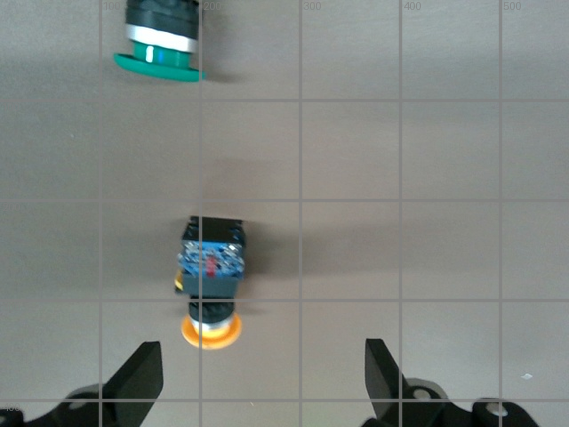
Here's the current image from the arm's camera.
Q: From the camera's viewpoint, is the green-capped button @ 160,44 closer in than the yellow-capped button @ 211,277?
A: yes
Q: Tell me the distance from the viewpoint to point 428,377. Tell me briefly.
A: Approximately 11.8 inches.
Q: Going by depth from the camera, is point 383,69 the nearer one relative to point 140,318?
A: yes
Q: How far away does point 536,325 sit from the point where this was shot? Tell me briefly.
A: Around 10.9 inches.
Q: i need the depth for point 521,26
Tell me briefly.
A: Close to 6.7 inches.
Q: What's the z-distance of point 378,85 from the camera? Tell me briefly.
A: 7.0 inches from the camera.
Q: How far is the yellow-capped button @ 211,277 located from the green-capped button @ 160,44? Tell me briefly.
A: Roughly 4.7 inches.
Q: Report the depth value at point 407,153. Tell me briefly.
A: Around 7.8 inches.
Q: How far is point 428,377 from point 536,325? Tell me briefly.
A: My estimate is 3.8 inches.
